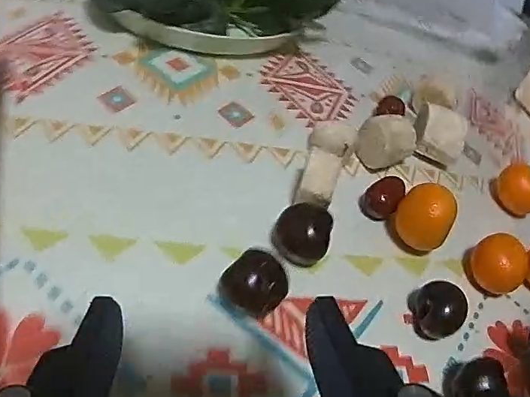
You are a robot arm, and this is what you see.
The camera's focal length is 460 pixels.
**A cursor meant for the round fruit at [425, 215] was placed on the dark fruit at [254, 283] by mistake. Which direction, as seen in this photo, corrects it: left or right?**
right

**If someone behind the camera can't find the dark fruit at [254, 283], should I say check to the left or right of the round fruit at [425, 215]?**
left

